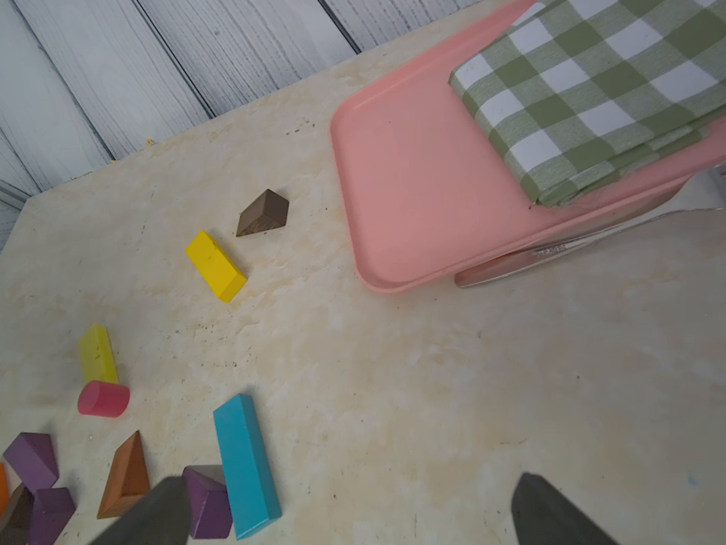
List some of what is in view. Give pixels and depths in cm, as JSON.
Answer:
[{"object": "fork", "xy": [664, 213], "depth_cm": 20.7}, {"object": "pink tray", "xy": [405, 186], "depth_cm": 29.8}, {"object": "folded green checked napkin", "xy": [633, 82], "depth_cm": 23.6}]

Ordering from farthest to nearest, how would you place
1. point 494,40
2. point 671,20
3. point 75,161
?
1. point 75,161
2. point 494,40
3. point 671,20

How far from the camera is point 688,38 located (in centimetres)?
23.2

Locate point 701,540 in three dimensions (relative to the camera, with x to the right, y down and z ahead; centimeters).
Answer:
(15.4, 11.3, 15.3)

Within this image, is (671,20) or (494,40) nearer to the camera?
(671,20)

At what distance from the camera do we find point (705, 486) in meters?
0.160

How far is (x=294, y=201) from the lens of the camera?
351mm

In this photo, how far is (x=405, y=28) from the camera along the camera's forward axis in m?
0.399

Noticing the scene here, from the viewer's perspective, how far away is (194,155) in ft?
1.524

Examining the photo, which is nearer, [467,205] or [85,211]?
[467,205]

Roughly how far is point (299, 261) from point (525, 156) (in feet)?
0.652

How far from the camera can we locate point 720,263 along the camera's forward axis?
0.194 m

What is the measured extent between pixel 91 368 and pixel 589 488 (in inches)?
17.66

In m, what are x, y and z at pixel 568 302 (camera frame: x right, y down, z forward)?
(0.128, 0.018, 0.215)

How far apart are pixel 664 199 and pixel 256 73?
1.483 feet

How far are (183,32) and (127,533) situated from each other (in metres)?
0.525

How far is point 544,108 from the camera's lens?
0.255 m

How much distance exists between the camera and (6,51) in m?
0.461
